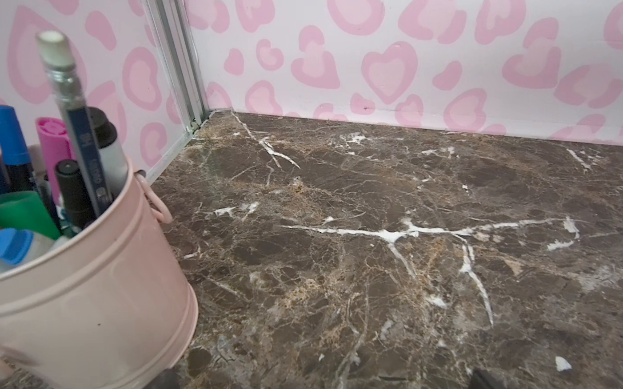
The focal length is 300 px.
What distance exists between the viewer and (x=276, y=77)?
45.2 cm

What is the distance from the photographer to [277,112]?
19.08 inches

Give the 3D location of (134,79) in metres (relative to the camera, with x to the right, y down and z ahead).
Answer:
(-0.219, -0.132, 0.388)

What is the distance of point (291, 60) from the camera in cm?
43.4

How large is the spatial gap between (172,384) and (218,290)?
0.15m

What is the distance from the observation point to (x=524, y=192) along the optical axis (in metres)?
0.31

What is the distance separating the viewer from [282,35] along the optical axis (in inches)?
16.46

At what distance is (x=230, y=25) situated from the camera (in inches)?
16.73

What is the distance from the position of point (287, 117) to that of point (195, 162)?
146 mm

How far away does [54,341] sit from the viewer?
0.13m

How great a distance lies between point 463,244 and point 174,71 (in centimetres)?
42.7

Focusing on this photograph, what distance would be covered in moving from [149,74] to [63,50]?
0.35m

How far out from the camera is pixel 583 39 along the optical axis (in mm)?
354

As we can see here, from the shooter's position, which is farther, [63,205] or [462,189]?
[462,189]

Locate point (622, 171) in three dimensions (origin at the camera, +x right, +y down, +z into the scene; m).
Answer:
(0.355, -0.024, 0.332)

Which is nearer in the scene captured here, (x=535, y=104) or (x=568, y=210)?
(x=568, y=210)

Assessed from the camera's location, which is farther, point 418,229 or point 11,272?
point 418,229

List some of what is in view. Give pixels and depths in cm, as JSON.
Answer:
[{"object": "pink pen bucket", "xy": [89, 309], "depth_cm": 13.3}]
